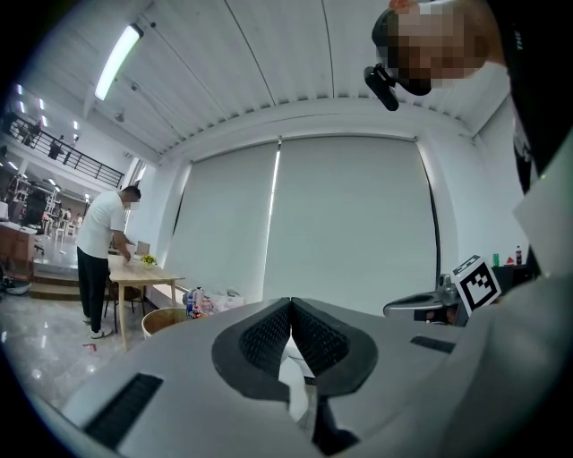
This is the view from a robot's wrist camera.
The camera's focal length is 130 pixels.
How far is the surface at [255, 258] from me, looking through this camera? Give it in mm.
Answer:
approx. 1338 mm
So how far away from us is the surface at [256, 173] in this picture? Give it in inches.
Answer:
approx. 60.9 in
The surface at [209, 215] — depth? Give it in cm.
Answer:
approx. 161.8 cm
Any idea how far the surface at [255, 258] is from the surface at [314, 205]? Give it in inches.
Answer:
approx. 31.2 in
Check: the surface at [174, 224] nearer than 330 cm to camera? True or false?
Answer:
true
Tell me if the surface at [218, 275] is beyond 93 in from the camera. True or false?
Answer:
false
